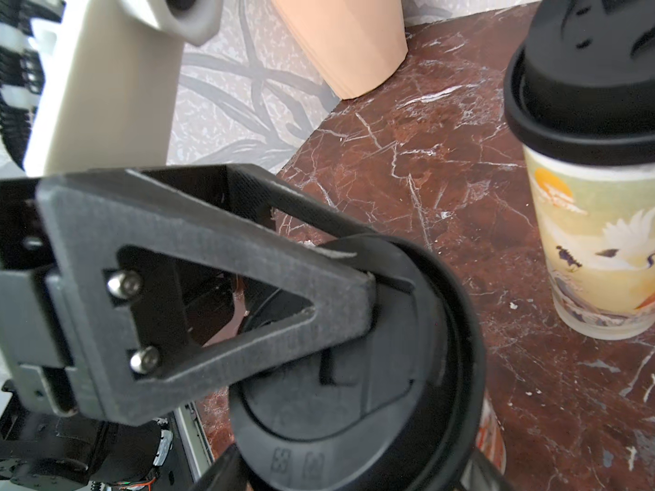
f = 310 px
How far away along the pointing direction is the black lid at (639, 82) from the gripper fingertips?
3.9 cm
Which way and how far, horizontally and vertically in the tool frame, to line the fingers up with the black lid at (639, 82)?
right: 8.0 cm, up: 9.5 cm
